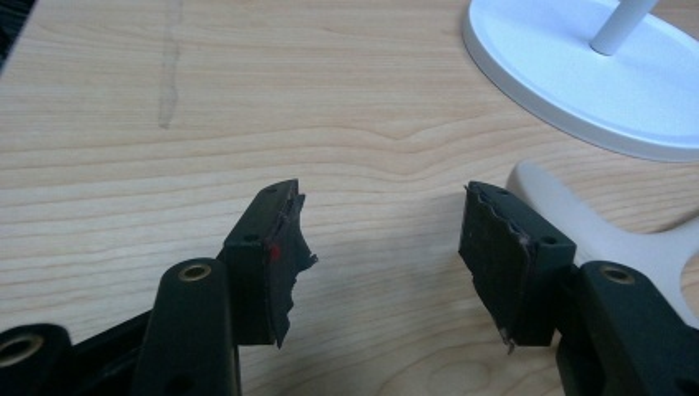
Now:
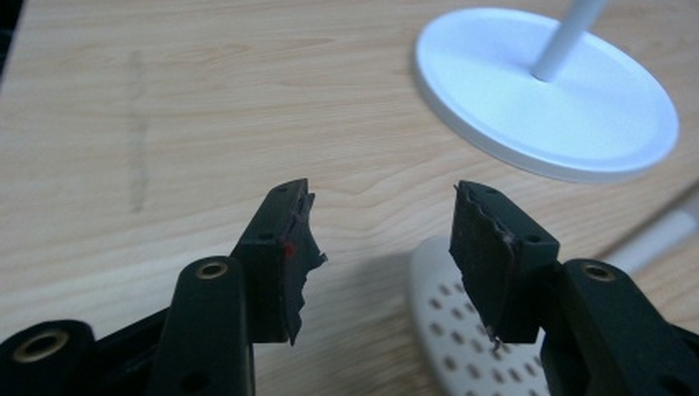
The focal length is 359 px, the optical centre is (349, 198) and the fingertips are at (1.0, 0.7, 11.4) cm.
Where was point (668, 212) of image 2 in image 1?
out of view
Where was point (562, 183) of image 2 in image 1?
[622, 157]
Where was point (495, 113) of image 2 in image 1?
[551, 79]
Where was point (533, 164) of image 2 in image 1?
[590, 133]
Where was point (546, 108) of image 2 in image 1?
[605, 79]
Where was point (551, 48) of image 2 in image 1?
[611, 25]
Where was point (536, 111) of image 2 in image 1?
[594, 82]
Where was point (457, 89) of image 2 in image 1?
[511, 53]
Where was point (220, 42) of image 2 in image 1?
out of view
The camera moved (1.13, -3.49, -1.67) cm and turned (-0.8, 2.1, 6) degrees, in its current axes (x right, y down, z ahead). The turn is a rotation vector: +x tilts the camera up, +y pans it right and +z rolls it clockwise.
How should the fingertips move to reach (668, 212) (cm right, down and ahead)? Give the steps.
Same point in image 1: out of view, so can't triangulate
Estimated depth ≈ 23.3 cm
Right of the camera ≈ 20.9 cm
Down from the camera ≈ 0.9 cm
From the fingertips = (right, down, depth) − fingertips = (20.9, 0.9, 23.3) − (1.0, 0.7, 11.4) = (19.9, 0.2, 11.9) cm
Is that point where the fingertips would close? no
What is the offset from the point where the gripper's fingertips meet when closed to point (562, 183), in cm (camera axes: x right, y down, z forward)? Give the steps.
Same point in image 1: (622, 157)
Lens distortion: small
Corrected for the turn = (622, 157) rotated by (0.8, -2.1, -6) degrees = (597, 126)
Parallax in y = 126 − 183 = -57 px
Pixels from centre = 126 − 198 = -72 px
Depth = (focal length × move down − pixels from centre × move ahead) / parallax = (359 × (-3.49) − (-72) × (-1.67)) / (-57) = (-1252.91 − 120.24) / (-57) = -1373.15 / (-57) = 24.1 cm
Right of the camera ≈ 14.5 cm
Down from the camera ≈ -1.0 cm
From the fingertips = (right, down, depth) − fingertips = (14.5, -1.0, 24.1) − (1.0, 0.7, 11.4) = (13.5, -1.7, 12.7) cm
Is that point where the fingertips would close? no
